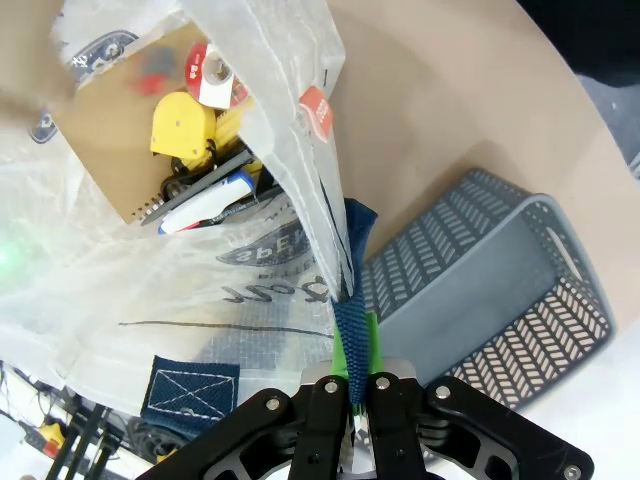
I want to know how far the point at column 528, row 234 is from the camera.
Roughly 37.2 cm.
I want to know how far the point at column 89, row 36 is from the camera.
Roughly 17.7 cm.
I want to know how far the point at column 224, row 122 is from the camera.
Roughly 28.3 cm.
I want to know how far the point at column 598, row 237 is from the camera.
Roughly 37.0 cm.
I want to know how far the point at column 530, row 464 is from the camera.
Roughly 6.3 cm.
